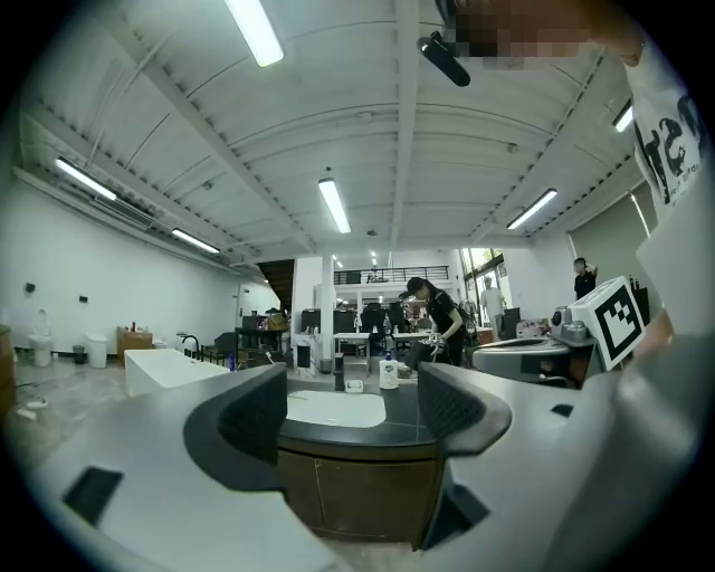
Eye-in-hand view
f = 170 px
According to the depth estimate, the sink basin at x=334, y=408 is 0.6 metres from the camera.
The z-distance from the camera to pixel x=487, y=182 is 2.0 metres.
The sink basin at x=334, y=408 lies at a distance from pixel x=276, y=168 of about 2.6 metres.
